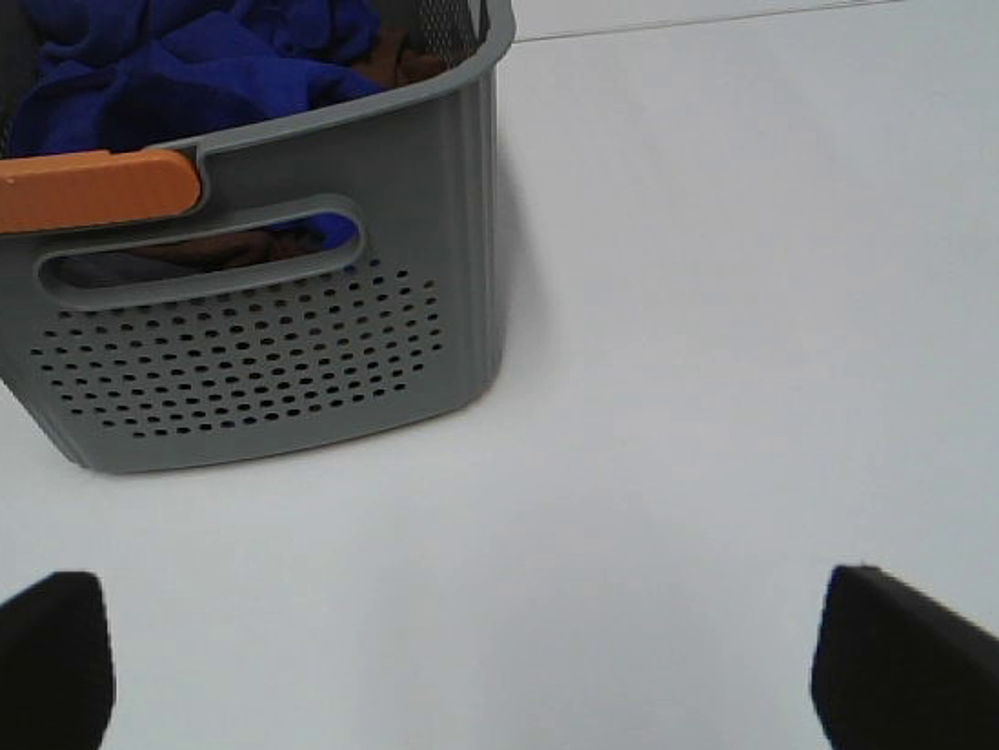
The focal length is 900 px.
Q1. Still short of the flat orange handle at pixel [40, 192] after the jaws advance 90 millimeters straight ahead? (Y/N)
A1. Y

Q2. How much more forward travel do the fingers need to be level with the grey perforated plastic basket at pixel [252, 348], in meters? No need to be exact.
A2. The grey perforated plastic basket at pixel [252, 348]: 0.27 meters.

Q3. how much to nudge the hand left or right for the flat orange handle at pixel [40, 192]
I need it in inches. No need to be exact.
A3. It comes to 5 inches to the left.

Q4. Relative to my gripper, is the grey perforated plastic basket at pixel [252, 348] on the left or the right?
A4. The answer is left.

